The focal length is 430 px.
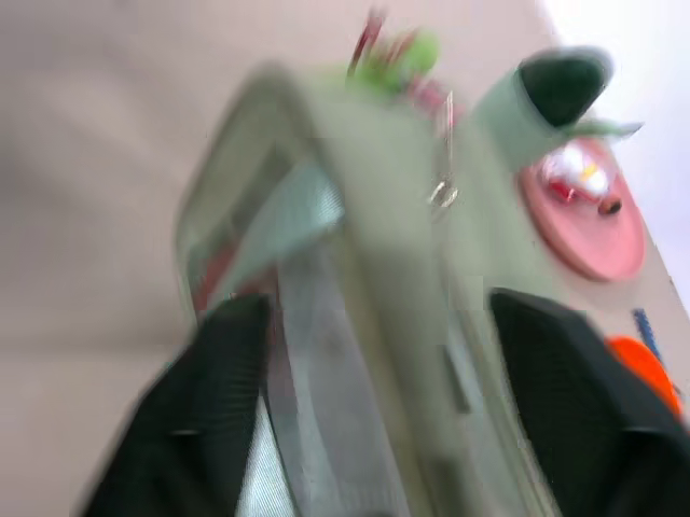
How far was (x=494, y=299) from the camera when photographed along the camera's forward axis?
0.307ft

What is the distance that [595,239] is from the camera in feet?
1.484

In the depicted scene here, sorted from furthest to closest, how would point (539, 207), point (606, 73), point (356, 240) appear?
point (539, 207) → point (606, 73) → point (356, 240)

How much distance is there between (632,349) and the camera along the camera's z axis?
14.12 inches

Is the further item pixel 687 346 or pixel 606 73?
pixel 687 346

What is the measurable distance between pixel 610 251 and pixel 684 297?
15.4 cm

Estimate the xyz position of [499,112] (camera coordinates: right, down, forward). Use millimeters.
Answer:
(119, -108, 313)

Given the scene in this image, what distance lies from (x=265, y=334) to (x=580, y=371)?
0.195 feet

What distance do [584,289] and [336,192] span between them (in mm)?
407

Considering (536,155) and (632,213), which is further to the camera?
(632,213)

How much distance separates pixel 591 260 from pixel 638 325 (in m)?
0.092

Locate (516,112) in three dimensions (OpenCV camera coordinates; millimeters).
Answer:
(128, -105, 305)

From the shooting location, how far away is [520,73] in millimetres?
315

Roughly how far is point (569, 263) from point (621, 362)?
0.398 metres

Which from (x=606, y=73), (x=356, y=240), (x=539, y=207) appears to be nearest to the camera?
(x=356, y=240)

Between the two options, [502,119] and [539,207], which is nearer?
[502,119]

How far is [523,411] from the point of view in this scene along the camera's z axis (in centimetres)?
8.2

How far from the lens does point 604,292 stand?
1.422 feet

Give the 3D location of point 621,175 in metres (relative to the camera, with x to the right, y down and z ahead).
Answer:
(0.373, -0.110, 0.556)

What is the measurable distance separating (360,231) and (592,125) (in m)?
0.288

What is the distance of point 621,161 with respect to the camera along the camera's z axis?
0.564 metres

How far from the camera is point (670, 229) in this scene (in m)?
0.527

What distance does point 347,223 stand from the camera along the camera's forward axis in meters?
0.094
